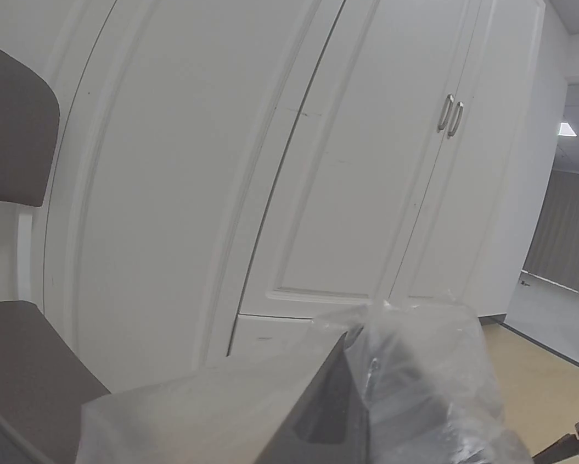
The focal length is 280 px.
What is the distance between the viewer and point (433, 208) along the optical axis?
715mm

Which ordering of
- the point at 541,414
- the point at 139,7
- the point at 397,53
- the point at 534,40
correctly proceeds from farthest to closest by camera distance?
the point at 541,414 > the point at 534,40 > the point at 397,53 > the point at 139,7

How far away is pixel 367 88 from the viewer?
0.56m

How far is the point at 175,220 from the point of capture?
0.54 meters

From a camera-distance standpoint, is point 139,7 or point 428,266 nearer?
point 139,7

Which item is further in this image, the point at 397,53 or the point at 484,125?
the point at 484,125

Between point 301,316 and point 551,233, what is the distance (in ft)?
21.91

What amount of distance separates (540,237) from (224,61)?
6993 mm

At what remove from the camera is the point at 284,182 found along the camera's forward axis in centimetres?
57.4

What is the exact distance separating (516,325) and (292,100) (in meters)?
2.81

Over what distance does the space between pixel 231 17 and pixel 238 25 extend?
19 mm

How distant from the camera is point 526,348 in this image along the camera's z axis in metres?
1.62

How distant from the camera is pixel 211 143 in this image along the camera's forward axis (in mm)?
512

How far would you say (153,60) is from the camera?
17.21 inches

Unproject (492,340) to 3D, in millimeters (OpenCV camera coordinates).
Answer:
(1444, 880, 1728)

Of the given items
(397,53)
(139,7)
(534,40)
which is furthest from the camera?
(534,40)

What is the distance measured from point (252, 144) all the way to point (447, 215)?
582 millimetres

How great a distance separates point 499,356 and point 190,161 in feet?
6.76

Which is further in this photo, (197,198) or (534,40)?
(534,40)

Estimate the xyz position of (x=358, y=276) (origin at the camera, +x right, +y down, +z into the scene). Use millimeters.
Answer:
(167, 115, 703)

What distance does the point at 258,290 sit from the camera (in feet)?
2.07

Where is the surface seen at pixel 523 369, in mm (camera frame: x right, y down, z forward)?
(1385, 950, 1330)

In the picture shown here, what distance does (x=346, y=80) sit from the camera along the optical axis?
0.54 metres
